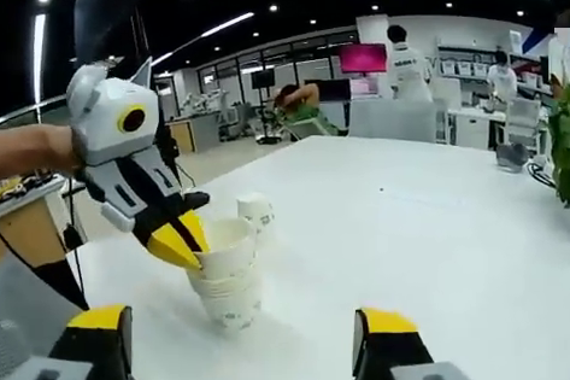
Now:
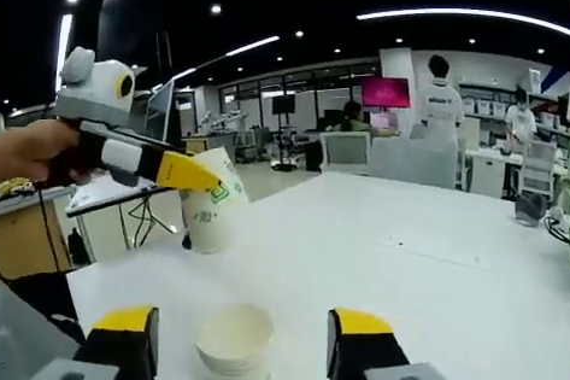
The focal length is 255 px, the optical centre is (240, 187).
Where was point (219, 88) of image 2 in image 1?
[198, 70]
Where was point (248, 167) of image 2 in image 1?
[234, 143]
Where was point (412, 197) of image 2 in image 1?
[394, 152]
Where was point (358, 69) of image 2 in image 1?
[335, 38]
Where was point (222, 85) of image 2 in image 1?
[200, 66]
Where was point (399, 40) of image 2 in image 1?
[375, 7]
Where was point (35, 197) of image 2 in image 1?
[28, 196]
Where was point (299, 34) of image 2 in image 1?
[273, 8]
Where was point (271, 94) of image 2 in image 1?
[250, 70]
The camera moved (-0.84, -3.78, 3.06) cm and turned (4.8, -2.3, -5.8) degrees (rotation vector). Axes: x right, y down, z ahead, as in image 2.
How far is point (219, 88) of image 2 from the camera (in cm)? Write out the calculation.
In image 1: (198, 70)
Lens distortion: too large to triangulate
Depth by eye ≈ 570.4 cm
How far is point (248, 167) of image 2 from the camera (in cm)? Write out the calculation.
In image 1: (234, 143)
Lens distortion: small
Corrected for the turn = (234, 143) rotated by (-4.8, 2.3, 5.8) degrees = (248, 165)
Disparity in y = 165 − 167 = -2 px, too small to triangulate
Depth by eye ≈ 532.1 cm
